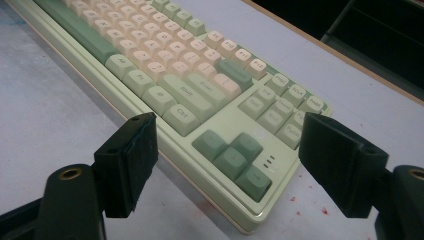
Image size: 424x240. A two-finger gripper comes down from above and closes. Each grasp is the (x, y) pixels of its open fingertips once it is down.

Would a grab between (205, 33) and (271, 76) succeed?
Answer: No

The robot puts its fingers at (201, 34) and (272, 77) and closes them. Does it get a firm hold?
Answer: No

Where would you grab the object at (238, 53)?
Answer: [[227, 66], [248, 49]]

